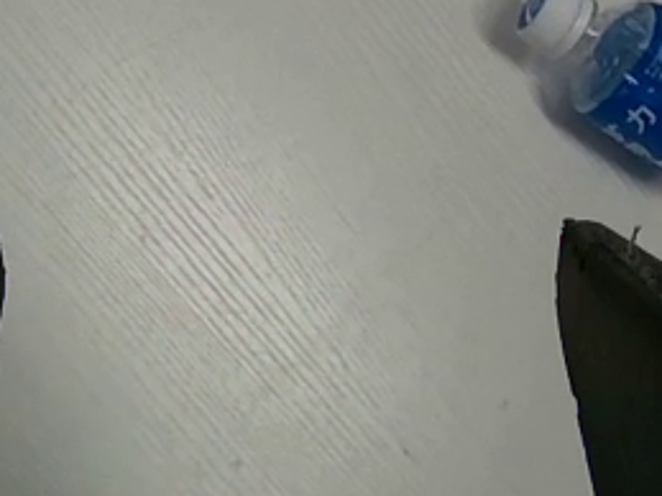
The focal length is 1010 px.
Question: How much is the distance from the point at 57,1 to the point at 106,469? Answer in meters. Just the number.
Answer: 0.185

Question: Looking at this photo, what's the depth of the point at 77,305? Answer in meters. Just the number.
Answer: 0.395

Question: What distance separates the point at 200,395 from the camera? Answer in meters. Just the number.
Answer: 0.412

Question: What is the depth value of the point at 57,1? Answer in meters. Just the number.
Answer: 0.393

Question: How far does the point at 62,264 lie from the point of view of this shot? Answer in meters. Just the number.
Answer: 0.393

Question: Along the viewing direction, how far away is the point at 356,90? Answer in meters. Just the number.
Answer: 0.438

